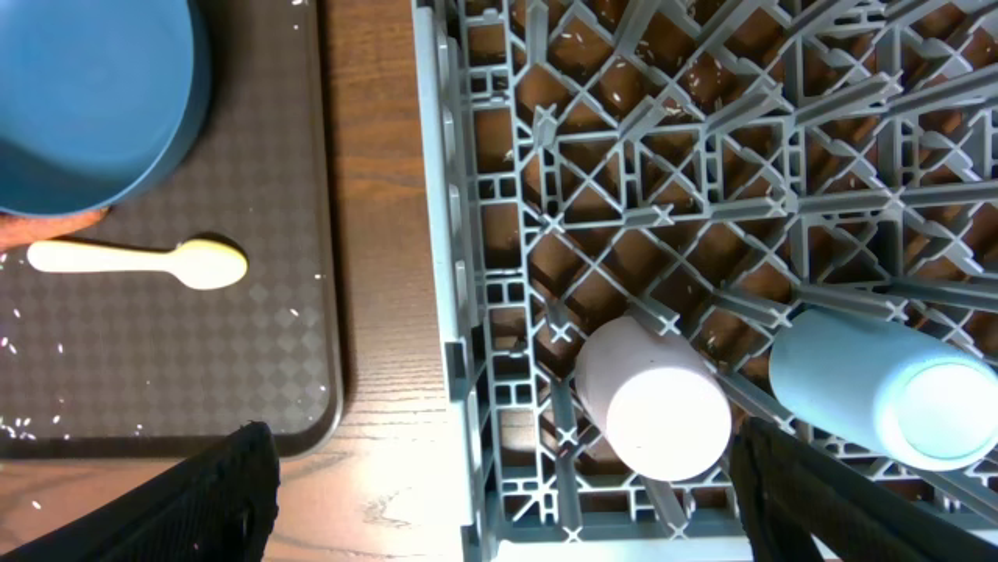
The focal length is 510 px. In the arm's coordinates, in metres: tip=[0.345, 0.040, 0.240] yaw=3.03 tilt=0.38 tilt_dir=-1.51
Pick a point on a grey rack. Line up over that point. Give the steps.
Grey rack: pixel (827, 211)
Spot straight below the gripper: (521, 313)
Gap right in the image ≈ 0.184 m
Gap up in the image ≈ 0.066 m
Image right, in the arm's axes = (cos(yaw), sin(yaw)) = (cos(3.03), sin(3.03)) = (-0.994, 0.111)
Image up, in the arm's axes = (-sin(yaw), cos(yaw)) = (-0.111, -0.994)
Move = gap right × image right + gap up × image up = 0.184 × (-0.994, 0.111) + 0.066 × (-0.111, -0.994) = (-0.190, -0.045) m
Target = tip + move = (0.345, 0.040) + (-0.190, -0.045) = (0.155, -0.005) m
Distance to move = √((-0.190)² + (-0.045)²) = 0.195 m
Lined up already (within 0.02 m)? 0.195 ≥ 0.02, so no
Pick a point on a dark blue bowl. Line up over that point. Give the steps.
Dark blue bowl: pixel (105, 60)
Spot straight below the gripper: (521, 313)
Gap right in the image ≈ -0.289 m
Gap up in the image ≈ 0.172 m
Image right, in the arm's axes = (cos(yaw), sin(yaw)) = (cos(3.03), sin(3.03)) = (-0.994, 0.111)
Image up, in the arm's axes = (-sin(yaw), cos(yaw)) = (-0.111, -0.994)
Move = gap right × image right + gap up × image up = -0.289 × (-0.994, 0.111) + 0.172 × (-0.111, -0.994) = (0.268, -0.203) m
Target = tip + move = (0.345, 0.040) + (0.268, -0.203) = (0.613, -0.163) m
Distance to move = √(0.268² + (-0.203)²) = 0.336 m
Lined up already (within 0.02 m)? 0.336 ≥ 0.02, so no
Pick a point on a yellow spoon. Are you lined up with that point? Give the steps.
Yellow spoon: pixel (206, 263)
Spot straight below the gripper: (521, 313)
Gap right in the image ≈ -0.218 m
Gap up in the image ≈ 0.032 m
Image right, in the arm's axes = (cos(yaw), sin(yaw)) = (cos(3.03), sin(3.03)) = (-0.994, 0.111)
Image up, in the arm's axes = (-sin(yaw), cos(yaw)) = (-0.111, -0.994)
Move = gap right × image right + gap up × image up = -0.218 × (-0.994, 0.111) + 0.032 × (-0.111, -0.994) = (0.213, -0.056) m
Target = tip + move = (0.345, 0.040) + (0.213, -0.056) = (0.558, -0.016) m
Distance to move = √(0.213² + (-0.056)²) = 0.220 m
Lined up (within 0.02 m)? 0.220 ≥ 0.02, so no
